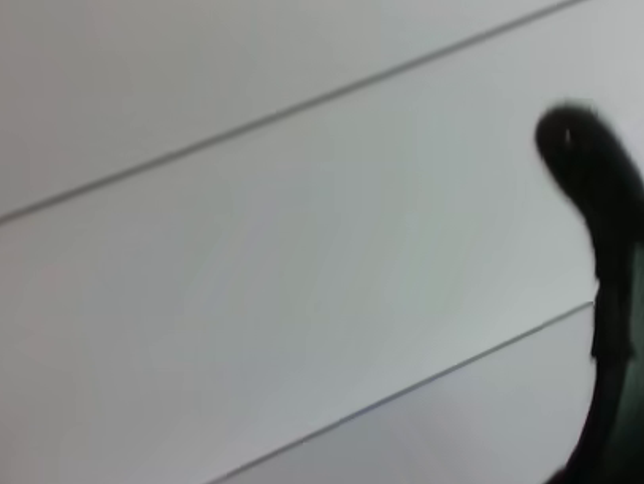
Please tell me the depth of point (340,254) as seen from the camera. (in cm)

I'd estimate 67.7 cm.

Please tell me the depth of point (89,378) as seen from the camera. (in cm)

I'd estimate 67.2 cm.

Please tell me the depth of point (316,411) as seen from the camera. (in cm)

I'd estimate 83.9 cm.

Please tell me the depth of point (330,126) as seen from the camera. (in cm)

I'd estimate 57.4 cm.

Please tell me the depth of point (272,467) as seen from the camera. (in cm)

I'd estimate 82.4 cm.

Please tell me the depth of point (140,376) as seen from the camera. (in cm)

I'd estimate 69.3 cm.

